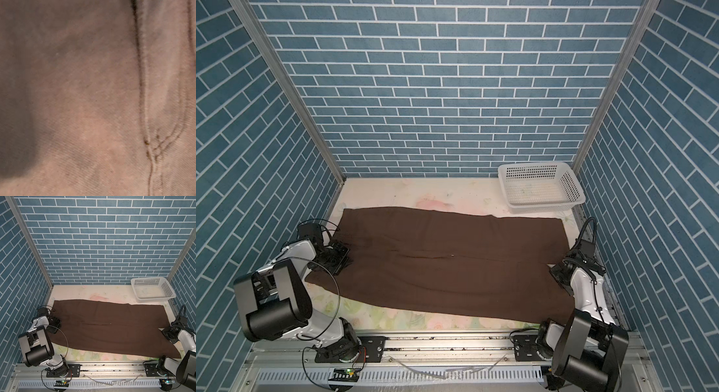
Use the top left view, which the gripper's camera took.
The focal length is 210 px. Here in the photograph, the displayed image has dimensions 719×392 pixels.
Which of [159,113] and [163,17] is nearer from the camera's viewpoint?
[163,17]

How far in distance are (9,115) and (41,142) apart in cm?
2.2

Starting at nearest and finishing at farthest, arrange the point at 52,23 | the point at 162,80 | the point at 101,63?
the point at 52,23 → the point at 101,63 → the point at 162,80

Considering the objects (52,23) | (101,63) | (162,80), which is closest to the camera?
(52,23)

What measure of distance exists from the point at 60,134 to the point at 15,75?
3.8 cm

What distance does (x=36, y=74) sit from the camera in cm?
8.7

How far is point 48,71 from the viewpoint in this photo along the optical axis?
0.298 ft

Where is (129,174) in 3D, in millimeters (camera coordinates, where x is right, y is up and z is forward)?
(19, -50, 157)

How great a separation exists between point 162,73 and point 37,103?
3.08 inches

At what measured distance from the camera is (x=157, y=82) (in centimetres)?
13.7

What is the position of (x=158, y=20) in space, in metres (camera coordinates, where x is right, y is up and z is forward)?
(0.029, 0.037, 0.117)

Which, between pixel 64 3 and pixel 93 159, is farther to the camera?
pixel 93 159

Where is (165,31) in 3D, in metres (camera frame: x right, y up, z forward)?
(0.034, 0.033, 0.124)

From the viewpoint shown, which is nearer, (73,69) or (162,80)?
(73,69)

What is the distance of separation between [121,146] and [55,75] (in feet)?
0.225

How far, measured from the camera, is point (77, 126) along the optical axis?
0.112 meters

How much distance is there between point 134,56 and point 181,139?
8.4 cm

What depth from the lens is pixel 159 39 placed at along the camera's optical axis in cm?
12.3

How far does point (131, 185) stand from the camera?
163 millimetres

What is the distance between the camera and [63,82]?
97 millimetres

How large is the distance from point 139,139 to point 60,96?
0.235ft

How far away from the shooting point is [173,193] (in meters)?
0.202

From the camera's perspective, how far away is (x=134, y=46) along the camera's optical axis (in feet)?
0.390
